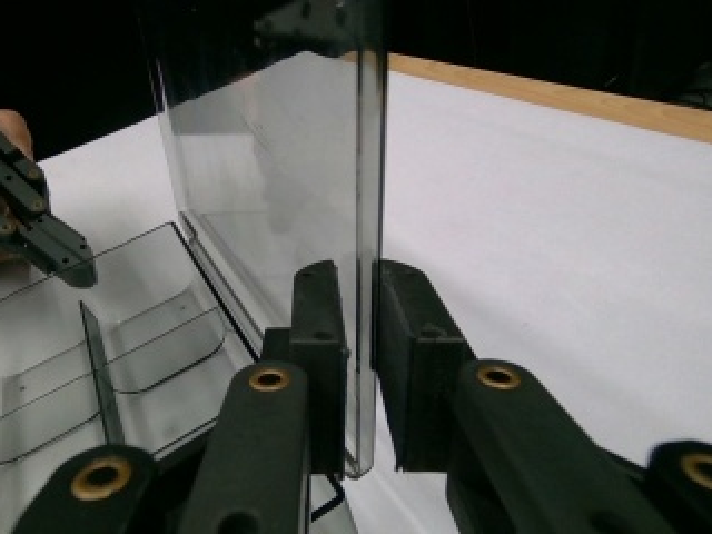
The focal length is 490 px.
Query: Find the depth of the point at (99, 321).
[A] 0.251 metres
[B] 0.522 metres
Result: A
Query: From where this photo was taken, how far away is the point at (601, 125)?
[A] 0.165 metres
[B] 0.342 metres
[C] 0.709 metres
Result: B
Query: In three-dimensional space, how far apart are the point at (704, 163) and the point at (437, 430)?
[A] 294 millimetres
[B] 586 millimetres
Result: A
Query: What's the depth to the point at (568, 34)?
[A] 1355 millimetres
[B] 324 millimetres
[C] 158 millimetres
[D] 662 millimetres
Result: A
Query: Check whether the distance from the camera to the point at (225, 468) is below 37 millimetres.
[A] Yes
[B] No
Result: B
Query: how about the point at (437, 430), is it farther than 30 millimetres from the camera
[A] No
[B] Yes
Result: B
